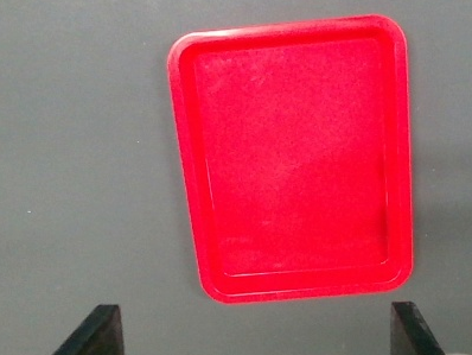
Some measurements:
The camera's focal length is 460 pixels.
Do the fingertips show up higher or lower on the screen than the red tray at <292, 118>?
Lower.
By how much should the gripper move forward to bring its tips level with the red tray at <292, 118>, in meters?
0.393 m.
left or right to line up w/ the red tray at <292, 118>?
Right.
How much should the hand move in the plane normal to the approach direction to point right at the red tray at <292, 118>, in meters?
0.016 m right; 0.077 m up.
